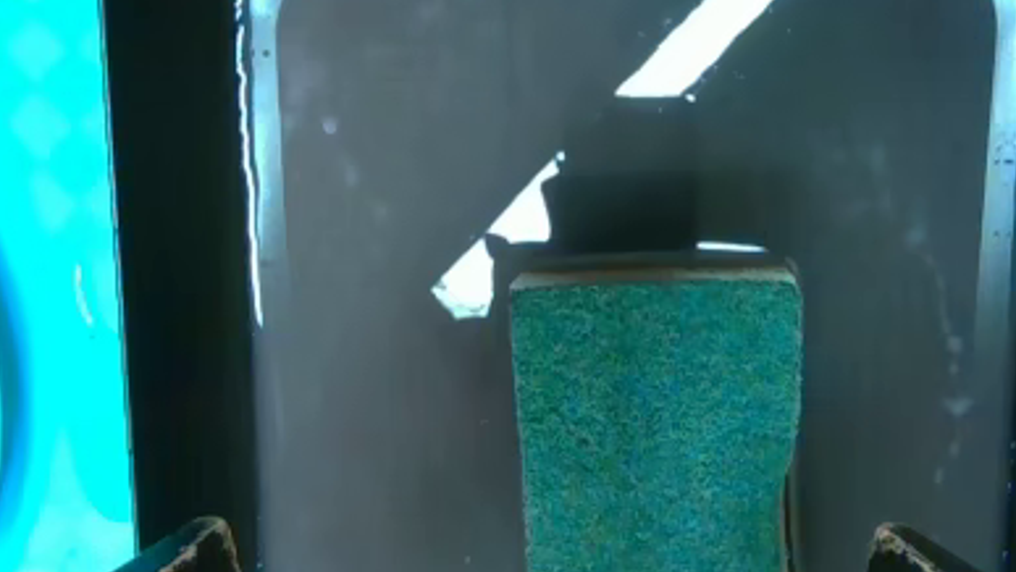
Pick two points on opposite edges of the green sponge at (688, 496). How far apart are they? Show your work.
Actual size ≈ 4.8 cm
Edges: (527, 498), (782, 496)
Size in pixels = √((782 - 527)² + (498 - 496)²) = 255 px
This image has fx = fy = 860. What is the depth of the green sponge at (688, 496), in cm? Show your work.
Depth = focal length · actual size / size in pixels = 860 · 4.8 / 255 = 16.2 cm
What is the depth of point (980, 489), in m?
0.187
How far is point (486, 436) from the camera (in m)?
0.195
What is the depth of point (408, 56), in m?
0.186
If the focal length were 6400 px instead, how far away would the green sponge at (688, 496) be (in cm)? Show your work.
Depth = focal length · actual size / size in pixels = 6400 · 4.8 / 255 = 120.5 cm
